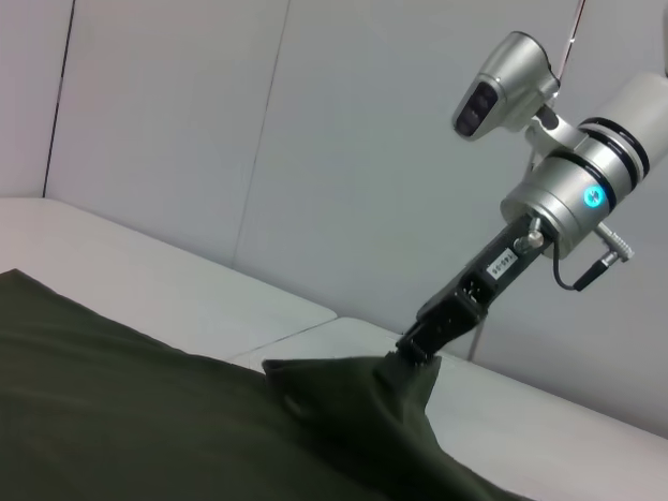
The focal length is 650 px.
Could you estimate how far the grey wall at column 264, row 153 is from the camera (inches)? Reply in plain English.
The grey wall at column 264, row 153 is at a depth of 37.0 in.
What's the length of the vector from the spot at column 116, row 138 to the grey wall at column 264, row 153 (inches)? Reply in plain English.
A straight line from the spot at column 116, row 138 to the grey wall at column 264, row 153 would be 10.7 in long.
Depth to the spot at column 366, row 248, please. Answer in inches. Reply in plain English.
Measured from the camera, the spot at column 366, row 248 is 34.8 in away.
